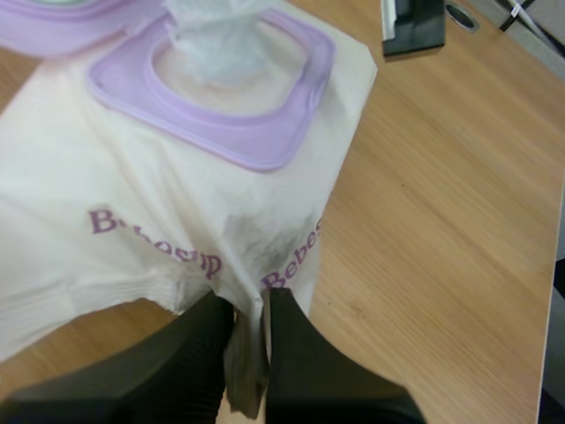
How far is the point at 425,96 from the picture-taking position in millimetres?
354

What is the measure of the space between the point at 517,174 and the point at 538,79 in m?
0.29

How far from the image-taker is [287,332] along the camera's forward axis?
3.28 inches

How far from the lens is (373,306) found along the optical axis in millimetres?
203

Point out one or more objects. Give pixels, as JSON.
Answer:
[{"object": "white wipe", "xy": [216, 36]}]

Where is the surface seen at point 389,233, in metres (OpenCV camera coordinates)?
(0.070, 0.015, 0.237)

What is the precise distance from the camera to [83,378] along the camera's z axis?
5.9 cm

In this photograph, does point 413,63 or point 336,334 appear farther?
point 413,63

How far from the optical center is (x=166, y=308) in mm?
139

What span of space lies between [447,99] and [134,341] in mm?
374

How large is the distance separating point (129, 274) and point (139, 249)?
1.2 centimetres

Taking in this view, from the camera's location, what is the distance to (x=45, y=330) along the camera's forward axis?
0.13m

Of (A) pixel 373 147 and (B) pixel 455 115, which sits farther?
(B) pixel 455 115

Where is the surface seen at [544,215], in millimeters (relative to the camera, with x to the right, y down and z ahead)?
(246, 4, 327)

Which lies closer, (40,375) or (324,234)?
(40,375)

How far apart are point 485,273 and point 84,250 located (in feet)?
0.84

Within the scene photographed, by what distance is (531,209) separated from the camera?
324 millimetres

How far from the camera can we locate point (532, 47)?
1.852 ft
